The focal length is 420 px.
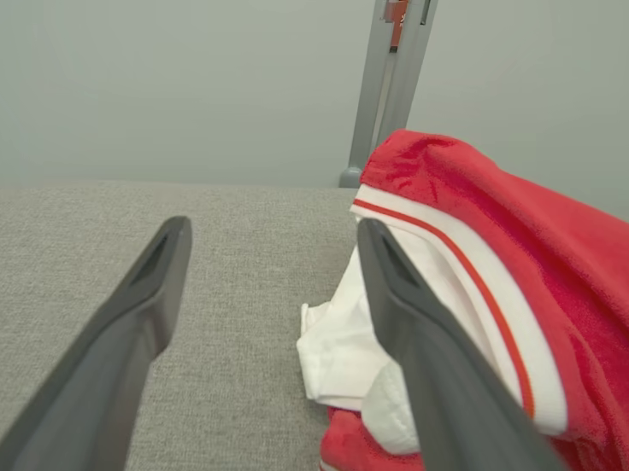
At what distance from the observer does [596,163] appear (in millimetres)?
725

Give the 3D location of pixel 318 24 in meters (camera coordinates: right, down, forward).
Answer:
(0.006, -0.288, 0.552)

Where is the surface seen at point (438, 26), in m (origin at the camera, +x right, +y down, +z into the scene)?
(0.167, -0.283, 0.565)

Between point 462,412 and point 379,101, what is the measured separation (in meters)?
0.615

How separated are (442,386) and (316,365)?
12.1 cm

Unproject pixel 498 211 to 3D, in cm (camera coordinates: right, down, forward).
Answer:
(8.1, -1.1, 19.6)

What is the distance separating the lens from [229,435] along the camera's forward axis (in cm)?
17.7

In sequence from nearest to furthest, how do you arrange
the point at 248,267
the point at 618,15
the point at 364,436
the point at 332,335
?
the point at 364,436, the point at 332,335, the point at 248,267, the point at 618,15

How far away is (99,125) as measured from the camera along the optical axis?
1.943 ft

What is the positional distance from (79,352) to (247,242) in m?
0.223

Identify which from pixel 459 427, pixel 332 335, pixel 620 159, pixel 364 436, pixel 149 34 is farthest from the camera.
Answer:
pixel 620 159

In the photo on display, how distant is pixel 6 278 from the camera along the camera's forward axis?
23.1 cm

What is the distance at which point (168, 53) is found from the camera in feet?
1.792

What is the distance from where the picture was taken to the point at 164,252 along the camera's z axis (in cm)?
8.7

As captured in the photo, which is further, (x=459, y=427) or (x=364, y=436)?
(x=364, y=436)

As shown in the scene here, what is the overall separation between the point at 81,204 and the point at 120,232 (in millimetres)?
57

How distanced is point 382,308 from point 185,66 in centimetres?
57.1

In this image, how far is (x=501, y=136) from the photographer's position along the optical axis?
67.7 centimetres

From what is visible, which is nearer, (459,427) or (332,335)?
(459,427)

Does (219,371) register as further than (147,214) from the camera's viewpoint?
No

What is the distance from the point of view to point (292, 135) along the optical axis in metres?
0.643

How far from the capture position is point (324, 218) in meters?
0.328

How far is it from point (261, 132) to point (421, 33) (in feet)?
0.862
